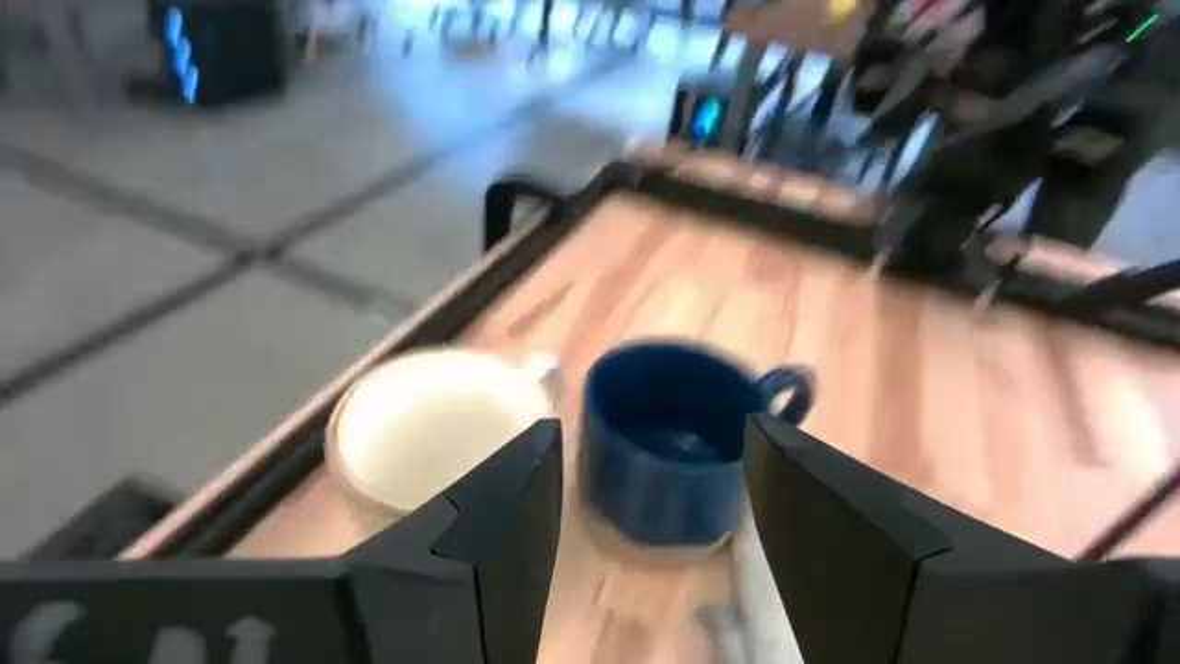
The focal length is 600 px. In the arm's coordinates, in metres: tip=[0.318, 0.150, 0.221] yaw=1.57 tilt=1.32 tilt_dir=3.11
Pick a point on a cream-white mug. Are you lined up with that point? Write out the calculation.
Cream-white mug: at (432, 412)
Going straight down, the gripper lands: below the picture
Offset right in the picture ≈ -0.069 m
Offset up in the picture ≈ 0.111 m
Picture right, in the arm's axes = (cos(yaw), sin(yaw)) = (cos(1.57), sin(1.57)) = (0.001, 1.000)
Picture up, in the arm's axes = (-sin(yaw), cos(yaw)) = (-1.000, 0.001)
Move = offset right × picture right + offset up × picture up = -0.069 × (0.001, 1.000) + 0.111 × (-1.000, 0.001) = (-0.111, -0.069) m
Goal = tip + move = (0.318, 0.150) + (-0.111, -0.069) = (0.207, 0.081) m
Distance to move = √((-0.111)² + (-0.069)²) = 0.131 m
Lined up (within 0.02 m)? 0.131 ≥ 0.02, so no
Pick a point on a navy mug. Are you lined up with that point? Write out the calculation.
Navy mug: at (670, 404)
Going straight down, the gripper lands: below the picture
Offset right in the picture ≈ 0.053 m
Offset up in the picture ≈ 0.202 m
Picture right, in the arm's axes = (cos(yaw), sin(yaw)) = (cos(1.57), sin(1.57)) = (0.001, 1.000)
Picture up, in the arm's axes = (-sin(yaw), cos(yaw)) = (-1.000, 0.001)
Move = offset right × picture right + offset up × picture up = 0.053 × (0.001, 1.000) + 0.202 × (-1.000, 0.001) = (-0.202, 0.053) m
Goal = tip + move = (0.318, 0.150) + (-0.202, 0.053) = (0.116, 0.203) m
Distance to move = √((-0.202)² + 0.053²) = 0.209 m
Lined up (within 0.02 m)? 0.209 ≥ 0.02, so no
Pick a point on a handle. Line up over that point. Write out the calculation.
Handle: at (788, 379)
Going straight down, the gripper lands: below the picture
Offset right in the picture ≈ 0.119 m
Offset up in the picture ≈ 0.201 m
Picture right, in the arm's axes = (cos(yaw), sin(yaw)) = (cos(1.57), sin(1.57)) = (0.001, 1.000)
Picture up, in the arm's axes = (-sin(yaw), cos(yaw)) = (-1.000, 0.001)
Move = offset right × picture right + offset up × picture up = 0.119 × (0.001, 1.000) + 0.201 × (-1.000, 0.001) = (-0.201, 0.119) m
Goal = tip + move = (0.318, 0.150) + (-0.201, 0.119) = (0.117, 0.269) m
Distance to move = √((-0.201)² + 0.119²) = 0.234 m
Lined up before the move (within 0.02 m)? 0.234 ≥ 0.02, so no
